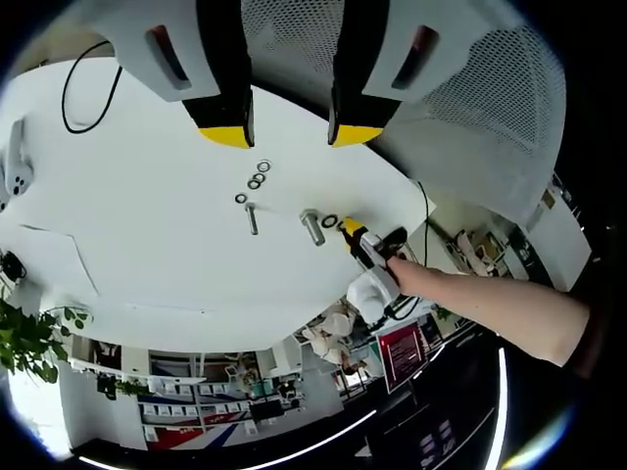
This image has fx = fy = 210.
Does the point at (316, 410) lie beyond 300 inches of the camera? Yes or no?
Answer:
no
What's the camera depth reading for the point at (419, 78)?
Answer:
approximately 1.7 inches
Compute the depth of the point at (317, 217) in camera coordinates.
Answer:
approximately 15.4 inches
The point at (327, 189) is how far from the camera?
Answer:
approximately 13.6 inches
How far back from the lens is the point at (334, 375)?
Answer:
approximately 180.1 inches
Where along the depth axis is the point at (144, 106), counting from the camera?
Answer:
approximately 6.1 inches
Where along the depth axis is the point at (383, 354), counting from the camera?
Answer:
approximately 23.8 inches
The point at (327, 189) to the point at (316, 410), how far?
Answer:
approximately 232.0 inches
